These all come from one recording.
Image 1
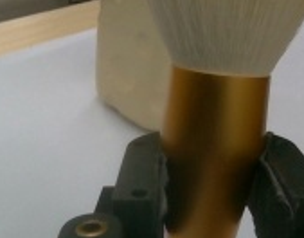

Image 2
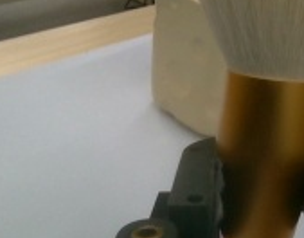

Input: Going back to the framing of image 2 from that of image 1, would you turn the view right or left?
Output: left
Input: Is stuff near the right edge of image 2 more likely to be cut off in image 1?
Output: no
